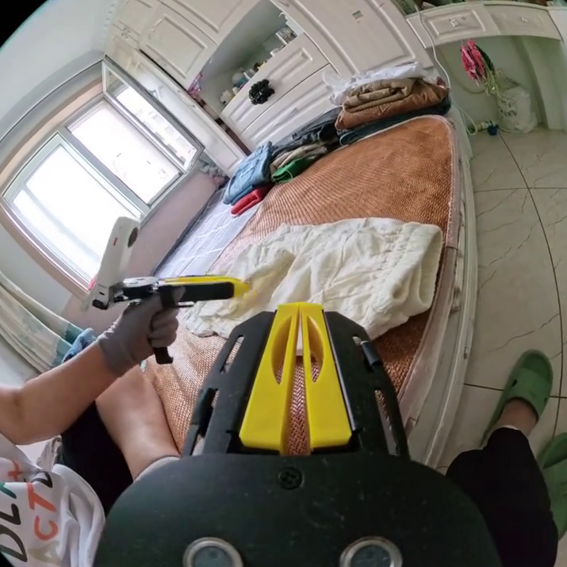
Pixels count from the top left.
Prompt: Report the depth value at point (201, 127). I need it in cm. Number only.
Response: 154.1

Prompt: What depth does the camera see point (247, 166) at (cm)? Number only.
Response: 95.4

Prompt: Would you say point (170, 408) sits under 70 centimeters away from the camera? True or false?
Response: true

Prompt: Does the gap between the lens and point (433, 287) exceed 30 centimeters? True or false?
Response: false

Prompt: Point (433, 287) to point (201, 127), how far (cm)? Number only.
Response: 206.0

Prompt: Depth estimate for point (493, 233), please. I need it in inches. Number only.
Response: 23.3

